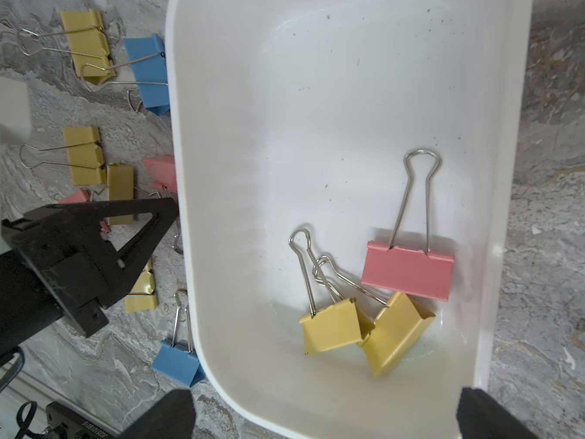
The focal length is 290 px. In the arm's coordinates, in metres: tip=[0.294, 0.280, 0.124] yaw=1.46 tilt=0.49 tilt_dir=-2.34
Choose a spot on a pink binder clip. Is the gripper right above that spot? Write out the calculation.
Pink binder clip: pixel (410, 271)
Spot straight below the gripper: (390, 297)
Offset right in the image ≈ 0.013 m
Offset up in the image ≈ 0.020 m
Image right, in the arm's axes = (cos(yaw), sin(yaw)) = (cos(1.46), sin(1.46)) = (0.111, 0.994)
Image up, in the arm's axes = (-sin(yaw), cos(yaw)) = (-0.994, 0.111)
Move = offset right · image right + offset up · image up = 0.013 · (0.111, 0.994) + 0.020 · (-0.994, 0.111) = (-0.018, 0.015) m
New position = tip + move = (0.294, 0.280) + (-0.018, 0.015) = (0.276, 0.295) m
Distance to move = √((-0.018)² + 0.015²) = 0.023 m
Lined up (within 0.02 m)? 0.023 ≥ 0.02, so no
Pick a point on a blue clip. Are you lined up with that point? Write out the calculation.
Blue clip: pixel (143, 48)
Spot straight below the gripper: (390, 297)
Offset right in the image ≈ -0.191 m
Offset up in the image ≈ 0.161 m
Image right, in the arm's axes = (cos(yaw), sin(yaw)) = (cos(1.46), sin(1.46)) = (0.111, 0.994)
Image up, in the arm's axes = (-sin(yaw), cos(yaw)) = (-0.994, 0.111)
Move = offset right · image right + offset up · image up = -0.191 · (0.111, 0.994) + 0.161 · (-0.994, 0.111) = (-0.181, -0.172) m
New position = tip + move = (0.294, 0.280) + (-0.181, -0.172) = (0.113, 0.108) m
Distance to move = √((-0.181)² + (-0.172)²) = 0.250 m
Lined up (within 0.02 m)? 0.250 ≥ 0.02, so no
